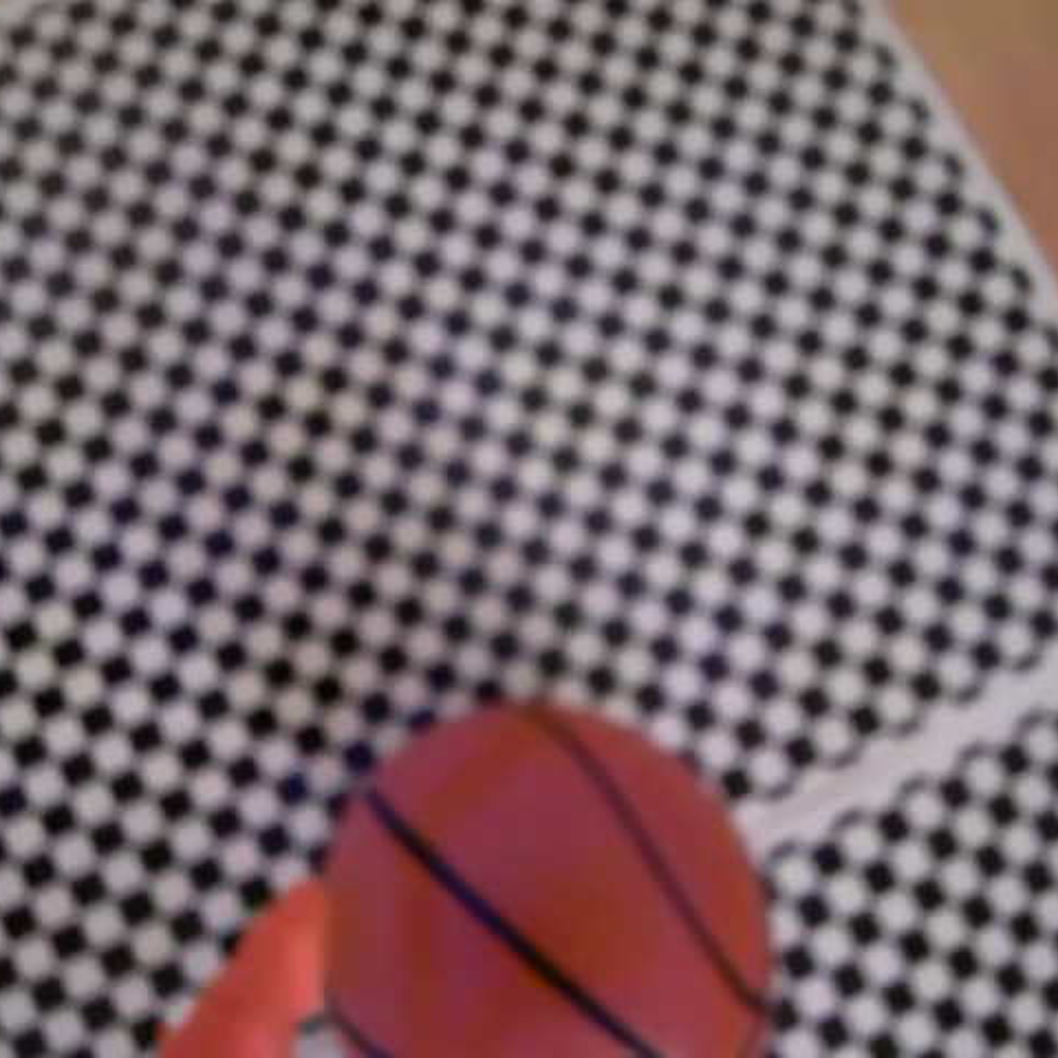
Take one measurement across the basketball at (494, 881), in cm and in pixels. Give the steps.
Real span: about 5.6 cm
Opposite edges: (327, 881), (757, 881)
Span in pixels = 757 - 327 = 430 px
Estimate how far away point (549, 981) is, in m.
0.082
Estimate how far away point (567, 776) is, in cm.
9.5
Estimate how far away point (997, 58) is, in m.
0.172
